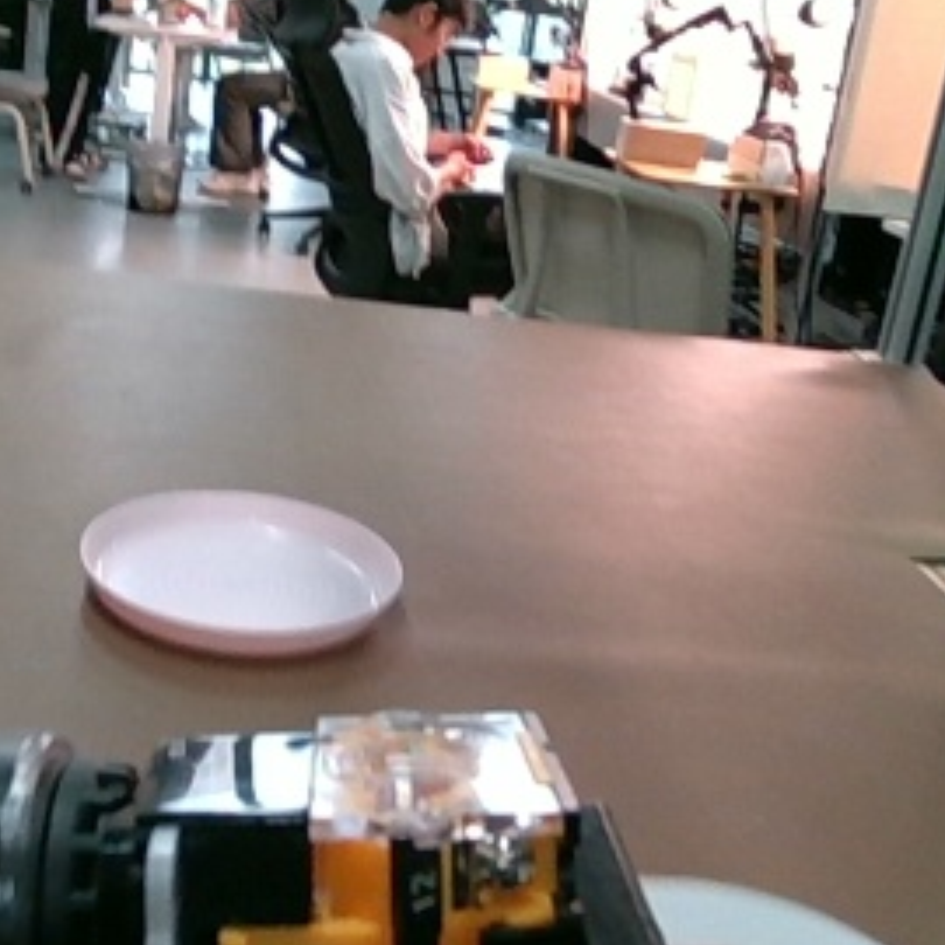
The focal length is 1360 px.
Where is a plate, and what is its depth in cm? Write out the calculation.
Pixel: (218, 572)
Opposite edges: (89, 574), (400, 574)
Span in the image = 400 - 89 = 311 px
Real span: about 18.0 cm
Depth = focal length * real span / span in the image = 1360 * 18.0 / 311 = 78.7 cm
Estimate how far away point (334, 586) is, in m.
0.80
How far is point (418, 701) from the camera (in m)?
0.70
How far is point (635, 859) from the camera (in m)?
0.59
